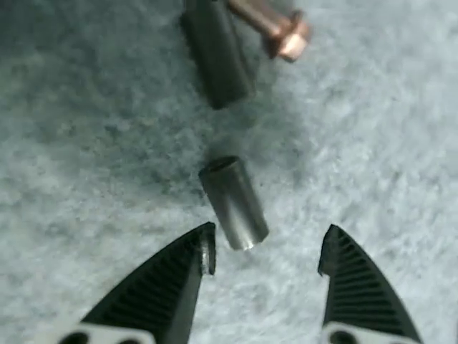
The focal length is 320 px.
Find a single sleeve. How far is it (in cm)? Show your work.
Pixel: (235, 202)
Opposite edges: (216, 158), (253, 246)
Apparent span = sqrt((253 - 216)**2 + (246 - 158)**2) = 95 px
Actual span ~ 3.9 cm
Depth = focal length * actual span / apparent span = 320 * 3.9 / 95 = 13.1 cm
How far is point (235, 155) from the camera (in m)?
0.137
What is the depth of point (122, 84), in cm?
12.2
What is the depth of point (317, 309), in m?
0.160
